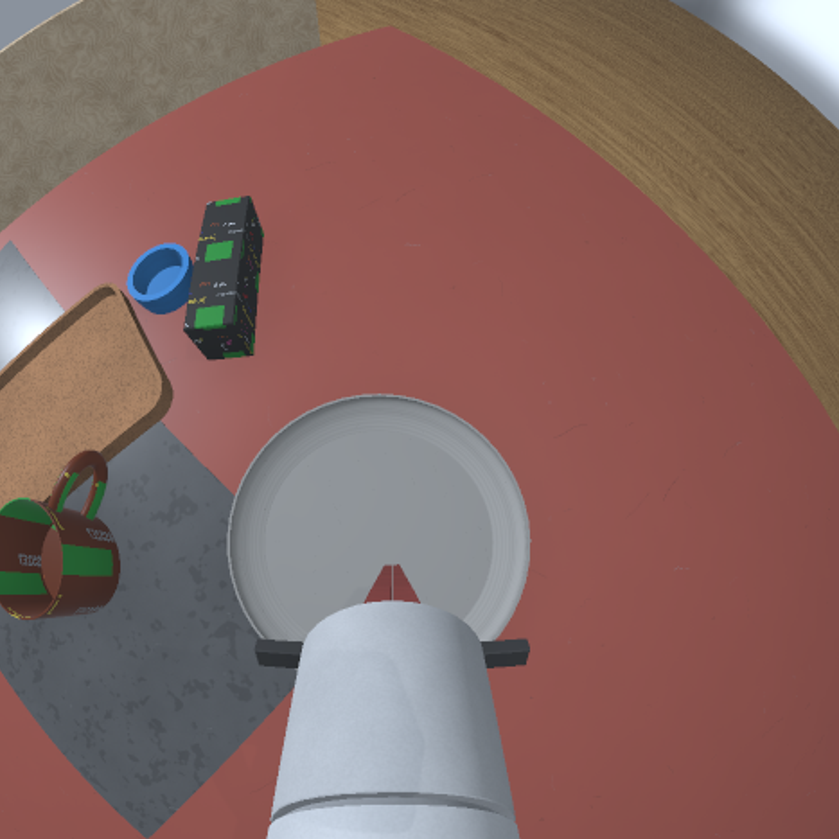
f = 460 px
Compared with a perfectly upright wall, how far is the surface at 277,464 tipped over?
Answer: Roughly 71 degrees
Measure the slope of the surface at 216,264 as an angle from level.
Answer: Roughly 0 degrees
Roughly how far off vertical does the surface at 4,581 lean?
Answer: Roughly 0 degrees
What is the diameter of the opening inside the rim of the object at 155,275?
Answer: Roughly 0.042 metres
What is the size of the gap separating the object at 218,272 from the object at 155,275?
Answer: Roughly 0.015 metres
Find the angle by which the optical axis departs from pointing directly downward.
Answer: Roughly 18 degrees
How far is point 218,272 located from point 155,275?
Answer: Roughly 0.095 metres
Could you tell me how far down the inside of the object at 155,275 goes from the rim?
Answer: Roughly 0.021 metres
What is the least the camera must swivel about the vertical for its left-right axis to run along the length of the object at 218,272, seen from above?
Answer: Roughly 85 degrees
